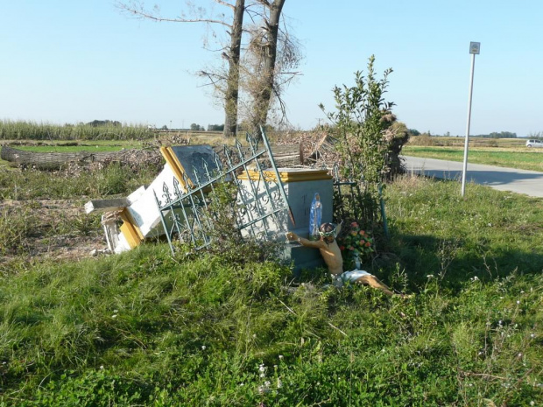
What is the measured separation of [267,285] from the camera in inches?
181

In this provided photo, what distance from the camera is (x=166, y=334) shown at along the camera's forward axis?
3.82 m

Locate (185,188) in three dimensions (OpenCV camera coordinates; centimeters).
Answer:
(-102, -18, 575)

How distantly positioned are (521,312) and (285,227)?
8.17 feet

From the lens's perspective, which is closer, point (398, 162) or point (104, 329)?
point (104, 329)

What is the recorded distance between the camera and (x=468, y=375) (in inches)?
131

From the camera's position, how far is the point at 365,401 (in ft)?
10.0

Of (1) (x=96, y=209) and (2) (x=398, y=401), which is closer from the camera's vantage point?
(2) (x=398, y=401)

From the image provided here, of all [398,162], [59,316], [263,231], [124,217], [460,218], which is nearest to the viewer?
[59,316]

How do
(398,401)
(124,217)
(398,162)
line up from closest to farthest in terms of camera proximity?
(398,401) → (124,217) → (398,162)

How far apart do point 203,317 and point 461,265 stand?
3.56 meters

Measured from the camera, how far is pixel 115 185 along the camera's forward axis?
33.2 feet

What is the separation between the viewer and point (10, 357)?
137 inches

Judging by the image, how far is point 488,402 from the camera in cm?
295

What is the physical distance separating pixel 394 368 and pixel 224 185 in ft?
8.25

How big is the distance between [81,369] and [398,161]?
39.2 feet

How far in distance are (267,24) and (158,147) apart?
7122 mm

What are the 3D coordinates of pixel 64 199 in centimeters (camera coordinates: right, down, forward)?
(-371, -6, 867)

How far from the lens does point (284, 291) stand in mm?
4543

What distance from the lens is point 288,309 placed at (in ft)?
13.9

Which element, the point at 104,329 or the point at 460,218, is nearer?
the point at 104,329

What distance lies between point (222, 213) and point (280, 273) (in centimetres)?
88

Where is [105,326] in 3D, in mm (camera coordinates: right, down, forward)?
(-1337, 988, 3904)
